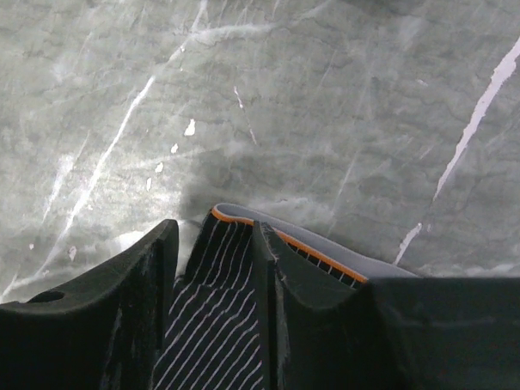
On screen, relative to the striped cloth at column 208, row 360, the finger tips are higher.
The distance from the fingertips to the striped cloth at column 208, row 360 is 3in.
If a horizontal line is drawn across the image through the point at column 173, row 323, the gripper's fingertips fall above it.
